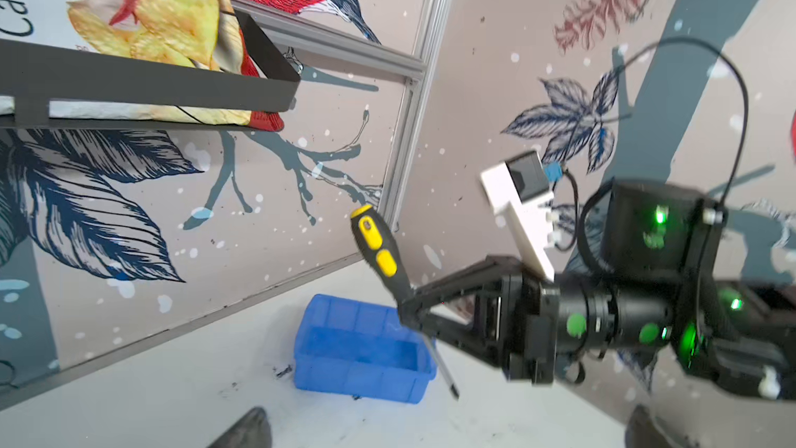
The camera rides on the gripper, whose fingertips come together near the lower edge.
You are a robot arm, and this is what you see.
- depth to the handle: 24.8 cm
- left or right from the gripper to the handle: Left
